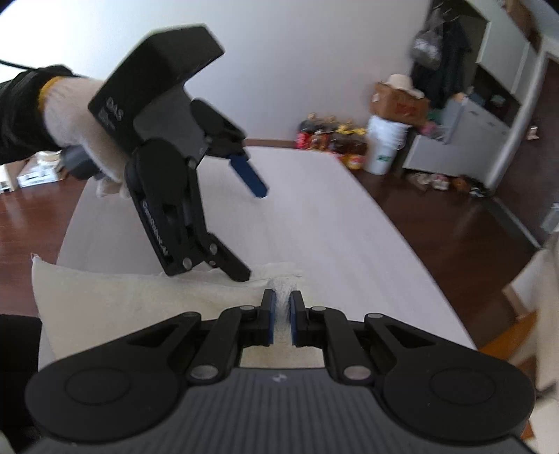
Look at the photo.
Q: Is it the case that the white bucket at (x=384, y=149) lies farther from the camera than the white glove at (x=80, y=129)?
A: Yes.
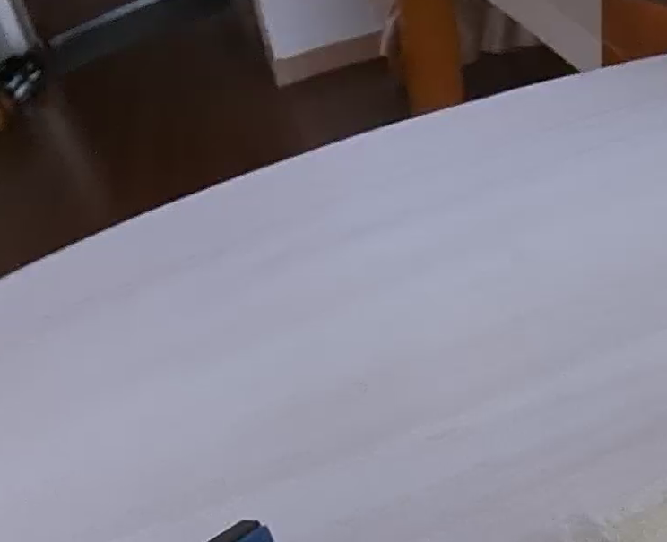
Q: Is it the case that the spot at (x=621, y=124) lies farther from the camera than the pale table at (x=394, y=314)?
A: Yes.
